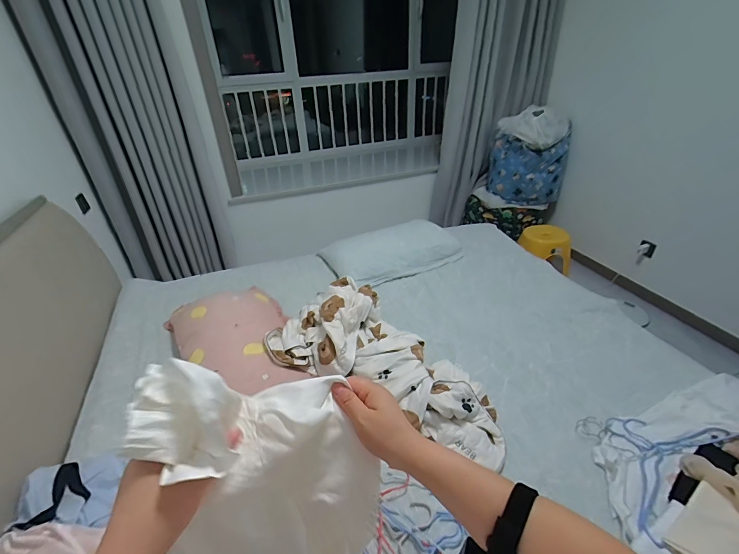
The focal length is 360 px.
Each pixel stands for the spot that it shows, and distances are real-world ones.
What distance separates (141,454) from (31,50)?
7.736ft

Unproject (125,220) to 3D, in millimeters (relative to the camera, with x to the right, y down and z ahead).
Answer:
(-1463, -340, 2136)

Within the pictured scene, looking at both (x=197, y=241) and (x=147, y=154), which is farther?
(x=197, y=241)

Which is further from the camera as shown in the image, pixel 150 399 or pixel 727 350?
pixel 727 350

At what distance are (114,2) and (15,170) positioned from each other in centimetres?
90.5

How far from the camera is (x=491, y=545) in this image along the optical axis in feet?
1.130

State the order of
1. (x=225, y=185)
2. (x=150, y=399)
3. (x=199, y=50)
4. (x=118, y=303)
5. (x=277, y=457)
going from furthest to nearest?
(x=225, y=185) > (x=199, y=50) > (x=118, y=303) > (x=277, y=457) > (x=150, y=399)

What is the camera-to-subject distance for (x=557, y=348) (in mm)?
1279

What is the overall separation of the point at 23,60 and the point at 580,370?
2.707 m

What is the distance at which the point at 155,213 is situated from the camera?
211.7cm

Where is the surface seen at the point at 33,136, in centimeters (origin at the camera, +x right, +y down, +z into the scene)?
(-155.8, -65.1, 165.1)

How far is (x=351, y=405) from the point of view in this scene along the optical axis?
1.319 feet

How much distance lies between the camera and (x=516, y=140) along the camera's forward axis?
8.101 ft

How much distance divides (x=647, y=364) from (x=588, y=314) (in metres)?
0.302

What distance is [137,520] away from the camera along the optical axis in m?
0.261

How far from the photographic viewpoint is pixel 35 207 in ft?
4.138

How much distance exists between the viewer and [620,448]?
36.63 inches

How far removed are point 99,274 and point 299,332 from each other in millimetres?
924

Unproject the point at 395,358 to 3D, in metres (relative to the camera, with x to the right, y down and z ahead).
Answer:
(0.080, 0.250, 1.095)

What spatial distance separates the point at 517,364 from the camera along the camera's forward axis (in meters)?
1.229

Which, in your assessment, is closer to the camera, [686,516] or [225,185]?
[686,516]

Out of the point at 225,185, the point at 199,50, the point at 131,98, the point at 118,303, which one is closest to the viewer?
the point at 118,303

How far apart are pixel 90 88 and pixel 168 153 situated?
1.407ft
